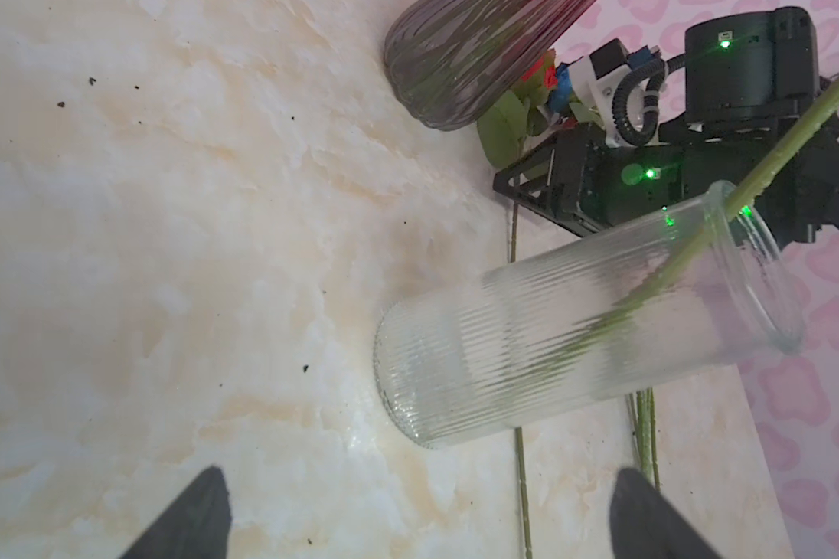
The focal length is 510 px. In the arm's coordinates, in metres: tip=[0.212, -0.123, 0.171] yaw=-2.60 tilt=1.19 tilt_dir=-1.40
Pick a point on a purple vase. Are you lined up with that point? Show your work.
Purple vase: at (471, 37)
Where the gripper would land if it went straight down: (116, 539)
Error right in the image ≈ 0.131 m
Error up in the image ≈ 0.292 m
Image right, in the arm's axes = (cos(yaw), sin(yaw)) = (cos(-2.60), sin(-2.60)) = (-0.857, -0.516)
Image up, in the arm's axes = (-sin(yaw), cos(yaw)) = (0.516, -0.857)
Move = error right · image right + error up · image up = 0.131 · (-0.857, -0.516) + 0.292 · (0.516, -0.857) = (0.038, -0.318) m
Goal = tip + move = (0.212, -0.123) + (0.038, -0.318) = (0.250, -0.441) m
Length of the move = √(0.038² + (-0.318)²) = 0.320 m
Lined up (within 0.02 m)? 0.320 ≥ 0.02, so no
